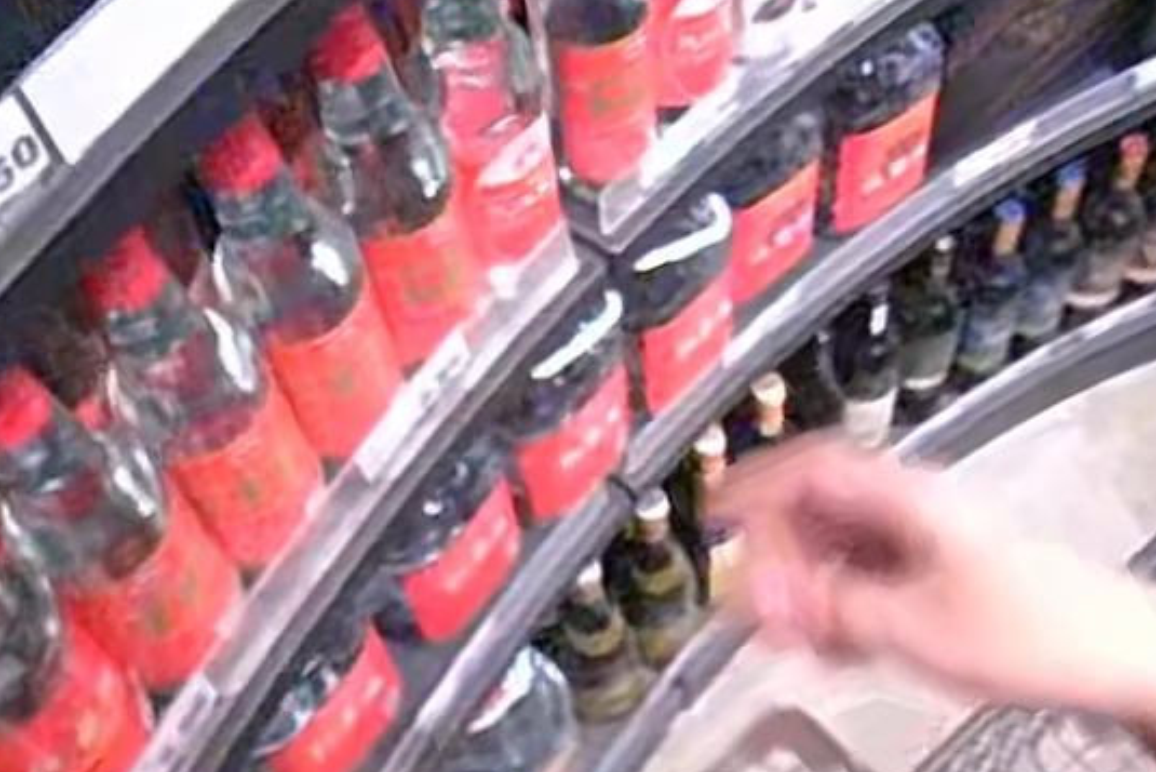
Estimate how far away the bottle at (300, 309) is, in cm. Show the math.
Endpoints: (227, 128), (376, 426)
Real size ≈ 15.8 cm
Size in the image = √((376 - 227)² + (426 - 128)²) = 333 px
Focal length ≈ 1420 px
Depth = focal length · real size / size in the image = 1420 · 15.8 / 333 = 67.4 cm
